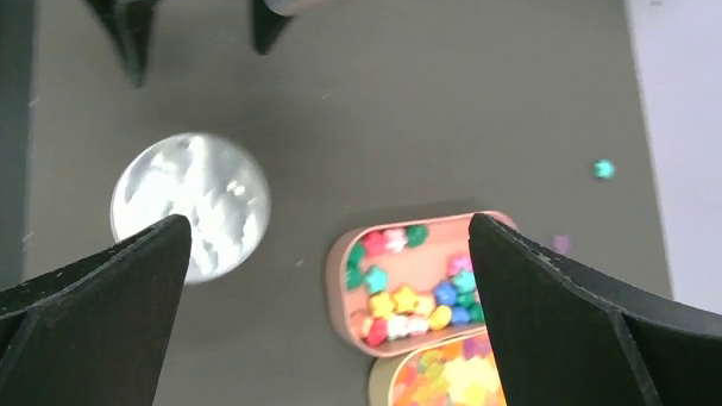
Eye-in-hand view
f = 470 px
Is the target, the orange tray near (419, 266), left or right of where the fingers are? right
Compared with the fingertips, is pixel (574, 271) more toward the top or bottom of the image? bottom
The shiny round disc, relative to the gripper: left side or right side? left
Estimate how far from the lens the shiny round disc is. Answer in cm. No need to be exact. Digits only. 27
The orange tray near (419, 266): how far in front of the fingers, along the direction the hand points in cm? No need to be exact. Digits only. 12
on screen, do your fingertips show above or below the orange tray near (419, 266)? above
